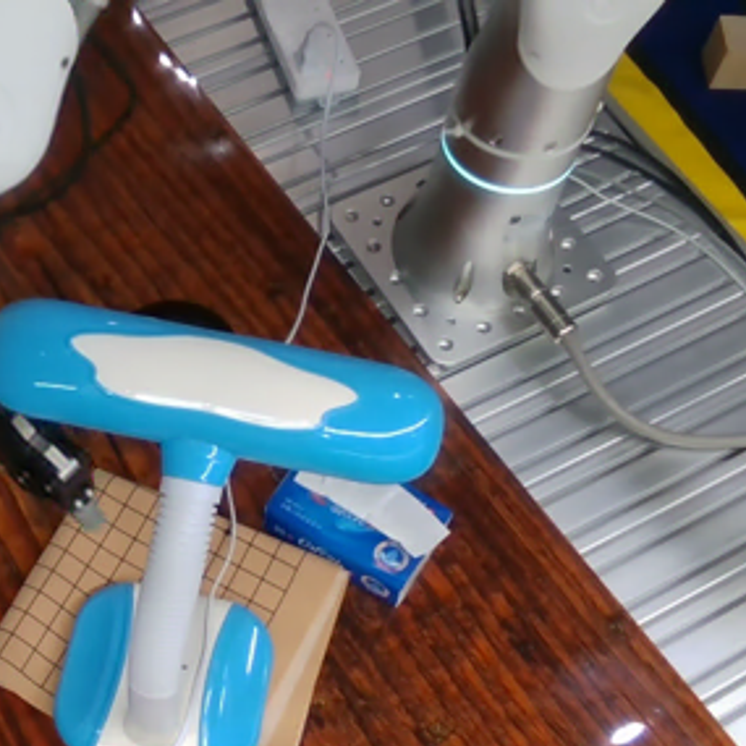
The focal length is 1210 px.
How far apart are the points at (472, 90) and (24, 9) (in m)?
0.515
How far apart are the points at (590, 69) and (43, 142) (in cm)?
50.4
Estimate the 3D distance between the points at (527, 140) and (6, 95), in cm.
53.9
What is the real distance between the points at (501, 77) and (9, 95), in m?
0.499
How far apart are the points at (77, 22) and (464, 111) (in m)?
0.501
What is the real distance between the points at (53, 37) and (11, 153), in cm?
6.4
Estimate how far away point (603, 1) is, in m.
0.886
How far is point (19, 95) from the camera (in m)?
0.644
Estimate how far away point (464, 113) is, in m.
1.044
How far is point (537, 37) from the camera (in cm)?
91.7
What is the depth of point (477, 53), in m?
1.004
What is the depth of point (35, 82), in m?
0.645
